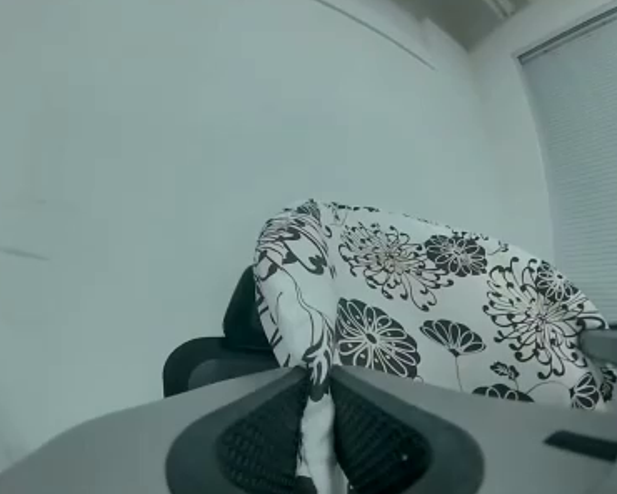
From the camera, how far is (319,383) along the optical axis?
0.098m

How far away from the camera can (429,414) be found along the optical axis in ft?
0.200

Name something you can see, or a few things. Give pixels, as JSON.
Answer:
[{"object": "cushion", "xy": [442, 294]}]

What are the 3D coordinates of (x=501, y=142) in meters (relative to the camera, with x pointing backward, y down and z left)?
(-0.478, -0.243, -0.449)

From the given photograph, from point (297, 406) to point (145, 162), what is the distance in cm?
19.5

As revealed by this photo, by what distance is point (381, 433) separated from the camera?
6.7cm

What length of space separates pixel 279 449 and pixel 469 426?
0.219ft

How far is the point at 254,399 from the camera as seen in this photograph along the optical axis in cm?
7.5

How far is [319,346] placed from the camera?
4.08 inches

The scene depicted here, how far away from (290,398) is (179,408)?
0.041 m

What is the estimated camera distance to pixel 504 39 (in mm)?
431

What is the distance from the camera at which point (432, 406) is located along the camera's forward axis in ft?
0.214

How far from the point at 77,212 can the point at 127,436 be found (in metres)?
0.169

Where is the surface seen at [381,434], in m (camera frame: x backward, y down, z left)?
(-0.067, 0.059, -0.023)

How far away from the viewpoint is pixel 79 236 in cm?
14.3
